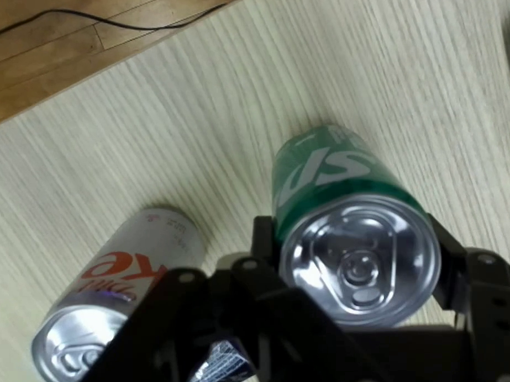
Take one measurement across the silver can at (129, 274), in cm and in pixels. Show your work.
Physical span ≈ 10.9 cm
Opposite edges: (35, 366), (188, 218)
Span in the image = sqrt((188 - 35)^2 + (366 - 218)^2) = 213 px
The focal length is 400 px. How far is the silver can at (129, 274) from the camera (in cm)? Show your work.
Distance from the camera = focal length * physical span / span in the image = 400 * 10.9 / 213 = 20.5 cm
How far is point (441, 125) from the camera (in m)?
0.233
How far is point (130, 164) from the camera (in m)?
0.247
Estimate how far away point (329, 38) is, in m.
0.219
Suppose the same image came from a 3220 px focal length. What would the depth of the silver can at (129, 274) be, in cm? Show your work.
Distance from the camera = focal length * physical span / span in the image = 3220 * 10.9 / 213 = 164.8 cm
